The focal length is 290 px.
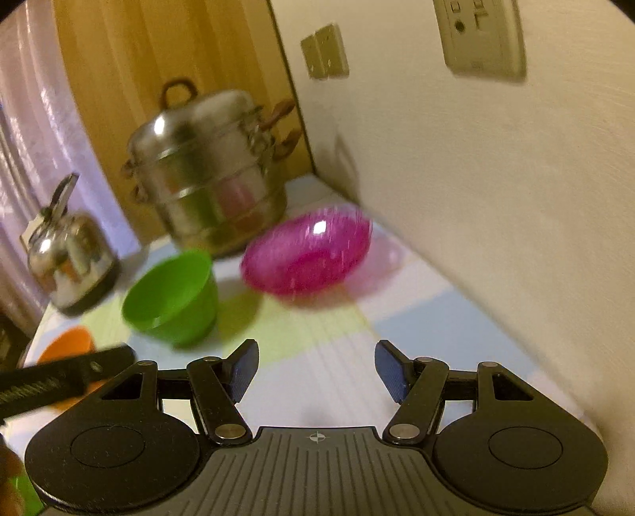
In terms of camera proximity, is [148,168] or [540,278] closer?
[540,278]

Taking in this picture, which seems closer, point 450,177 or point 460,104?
point 460,104

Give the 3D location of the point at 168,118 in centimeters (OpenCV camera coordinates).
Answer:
(-23.3, -24.4, 38.2)

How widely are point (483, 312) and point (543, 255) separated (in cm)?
12.2

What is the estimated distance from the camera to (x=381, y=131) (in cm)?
37.4

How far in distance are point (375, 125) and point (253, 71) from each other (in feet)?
1.296

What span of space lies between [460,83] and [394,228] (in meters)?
0.279

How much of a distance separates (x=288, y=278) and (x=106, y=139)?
22.22 inches

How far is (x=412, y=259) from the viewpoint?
1.317 ft

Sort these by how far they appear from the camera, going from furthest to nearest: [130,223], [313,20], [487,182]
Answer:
1. [130,223]
2. [313,20]
3. [487,182]

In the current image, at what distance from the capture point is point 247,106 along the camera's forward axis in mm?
429

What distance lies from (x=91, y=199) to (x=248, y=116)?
1.602ft

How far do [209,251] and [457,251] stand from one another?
39.8cm

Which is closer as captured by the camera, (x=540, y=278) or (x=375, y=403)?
(x=540, y=278)

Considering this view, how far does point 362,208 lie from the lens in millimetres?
561

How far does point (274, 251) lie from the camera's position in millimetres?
453

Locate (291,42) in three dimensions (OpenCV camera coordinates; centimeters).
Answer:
(-5.4, -50.1, 50.2)

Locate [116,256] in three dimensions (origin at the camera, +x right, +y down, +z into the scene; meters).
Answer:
(-0.482, -0.038, 0.597)

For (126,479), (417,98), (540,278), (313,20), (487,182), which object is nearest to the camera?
(126,479)

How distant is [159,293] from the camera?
0.412m

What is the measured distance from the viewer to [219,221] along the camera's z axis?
0.472m

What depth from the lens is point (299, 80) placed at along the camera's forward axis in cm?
57.3

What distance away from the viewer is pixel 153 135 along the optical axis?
387 millimetres
